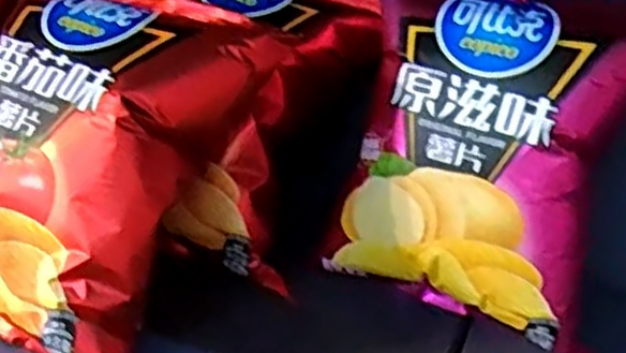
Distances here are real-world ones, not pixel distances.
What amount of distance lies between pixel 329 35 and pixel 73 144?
16.4cm

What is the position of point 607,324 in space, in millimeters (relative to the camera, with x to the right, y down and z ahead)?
(157, 79, 449)

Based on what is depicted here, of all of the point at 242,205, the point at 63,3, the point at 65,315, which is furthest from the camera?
the point at 242,205

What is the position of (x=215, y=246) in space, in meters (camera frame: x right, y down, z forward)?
(-0.052, 0.037, 0.437)

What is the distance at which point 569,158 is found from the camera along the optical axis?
38.7 centimetres

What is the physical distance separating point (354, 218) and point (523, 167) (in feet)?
0.31

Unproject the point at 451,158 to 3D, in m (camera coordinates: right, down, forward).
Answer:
(0.067, -0.009, 0.396)

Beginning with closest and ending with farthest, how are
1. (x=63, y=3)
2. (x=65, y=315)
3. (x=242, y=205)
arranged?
1. (x=65, y=315)
2. (x=63, y=3)
3. (x=242, y=205)

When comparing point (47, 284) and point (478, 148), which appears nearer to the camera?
point (47, 284)

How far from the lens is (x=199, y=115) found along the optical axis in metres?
0.37

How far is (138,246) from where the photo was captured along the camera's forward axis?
13.99 inches

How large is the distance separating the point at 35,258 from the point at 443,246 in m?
0.19

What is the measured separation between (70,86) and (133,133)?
0.04m

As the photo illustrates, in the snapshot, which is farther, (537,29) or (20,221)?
(537,29)

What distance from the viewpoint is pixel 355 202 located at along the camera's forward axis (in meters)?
0.43

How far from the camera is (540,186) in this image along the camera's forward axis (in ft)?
1.26

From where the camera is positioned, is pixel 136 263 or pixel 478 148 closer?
pixel 136 263

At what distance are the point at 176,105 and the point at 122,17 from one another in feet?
0.18

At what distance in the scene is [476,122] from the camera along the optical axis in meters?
0.39

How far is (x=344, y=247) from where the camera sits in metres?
0.44

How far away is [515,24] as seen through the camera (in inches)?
15.49

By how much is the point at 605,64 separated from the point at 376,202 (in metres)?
0.13

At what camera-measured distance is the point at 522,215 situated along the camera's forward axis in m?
0.39
